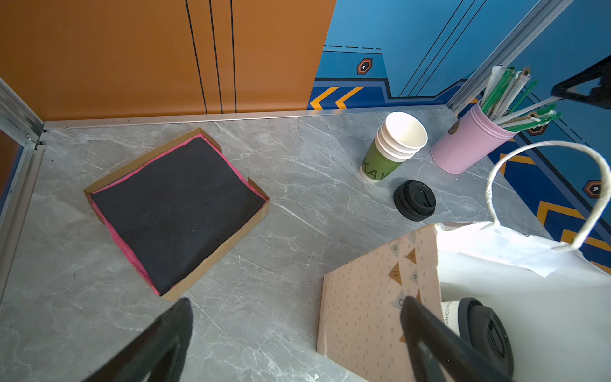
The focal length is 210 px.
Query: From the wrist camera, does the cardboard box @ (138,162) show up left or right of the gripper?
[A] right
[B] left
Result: B
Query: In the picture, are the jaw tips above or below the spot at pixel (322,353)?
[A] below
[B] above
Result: B
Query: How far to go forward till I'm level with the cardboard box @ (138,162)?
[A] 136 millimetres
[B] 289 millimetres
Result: B
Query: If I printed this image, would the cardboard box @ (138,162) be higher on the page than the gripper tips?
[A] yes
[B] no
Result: A
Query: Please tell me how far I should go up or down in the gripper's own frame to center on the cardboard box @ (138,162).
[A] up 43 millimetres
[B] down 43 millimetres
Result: B
